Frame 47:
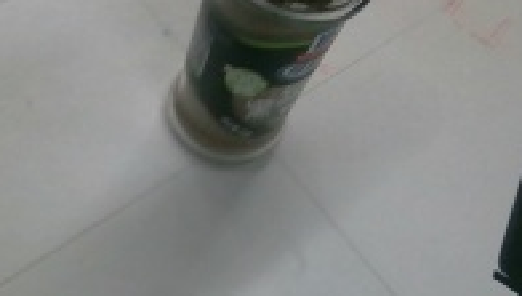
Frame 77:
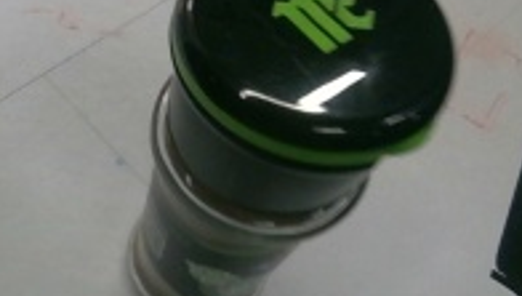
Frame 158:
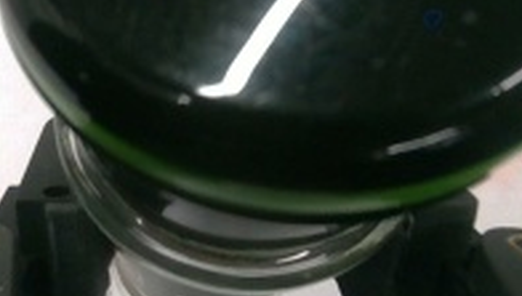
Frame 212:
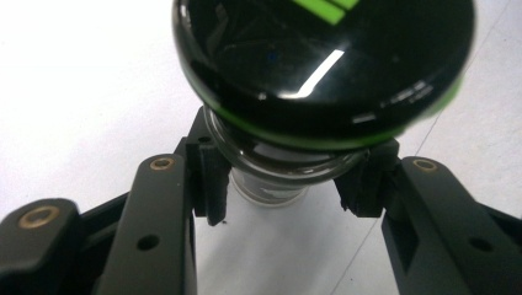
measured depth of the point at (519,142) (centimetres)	14.1
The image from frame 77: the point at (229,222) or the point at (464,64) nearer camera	point at (229,222)
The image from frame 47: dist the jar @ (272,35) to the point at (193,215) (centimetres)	6.7
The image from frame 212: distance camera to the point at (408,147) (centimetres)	14.0
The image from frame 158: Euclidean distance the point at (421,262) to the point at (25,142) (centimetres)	13.9
